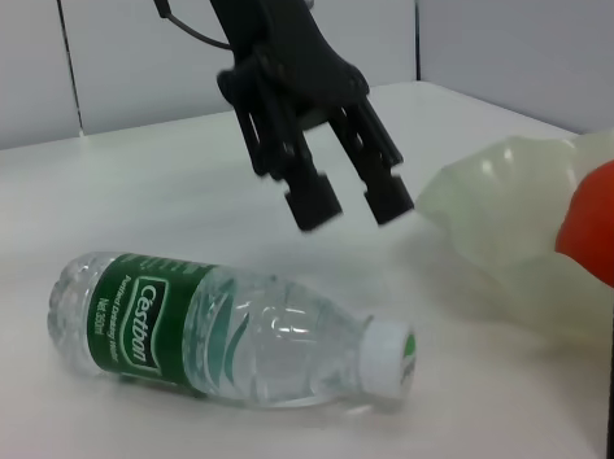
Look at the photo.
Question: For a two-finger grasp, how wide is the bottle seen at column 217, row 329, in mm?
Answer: 61

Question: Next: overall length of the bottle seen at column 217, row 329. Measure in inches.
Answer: 7.1

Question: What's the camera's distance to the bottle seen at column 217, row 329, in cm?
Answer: 35.4

